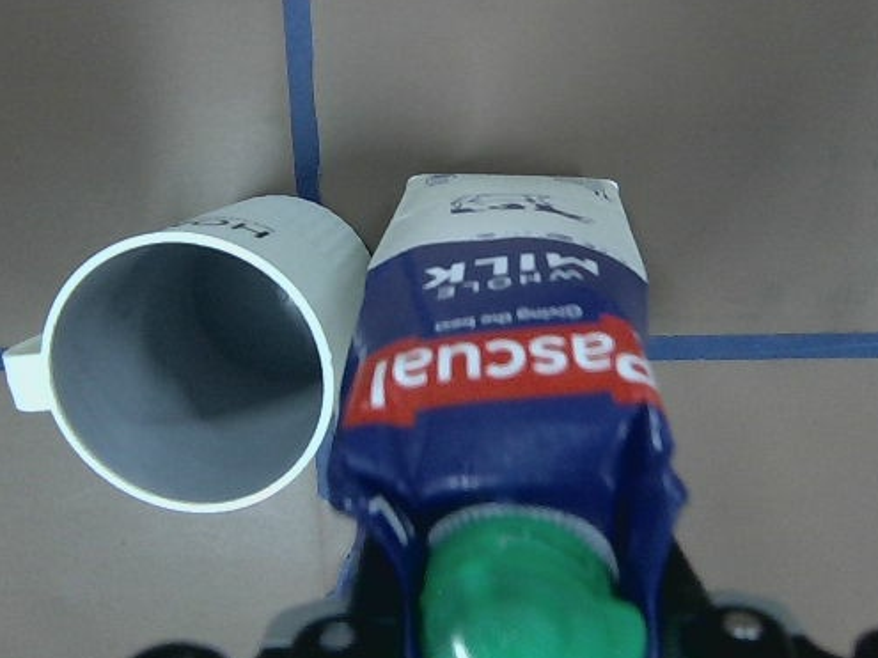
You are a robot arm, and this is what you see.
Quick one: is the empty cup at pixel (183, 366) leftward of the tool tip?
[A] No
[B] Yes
[B] Yes

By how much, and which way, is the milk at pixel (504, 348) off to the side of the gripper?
Left by 0.1 in

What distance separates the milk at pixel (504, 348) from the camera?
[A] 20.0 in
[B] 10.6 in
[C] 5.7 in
[C] 5.7 in

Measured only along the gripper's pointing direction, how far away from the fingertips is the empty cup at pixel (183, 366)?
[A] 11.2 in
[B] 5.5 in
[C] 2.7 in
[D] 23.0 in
[B] 5.5 in

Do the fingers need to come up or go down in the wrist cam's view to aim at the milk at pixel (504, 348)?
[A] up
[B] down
[A] up

